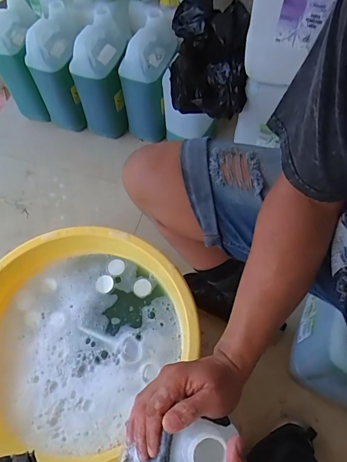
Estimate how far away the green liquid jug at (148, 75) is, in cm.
103.7
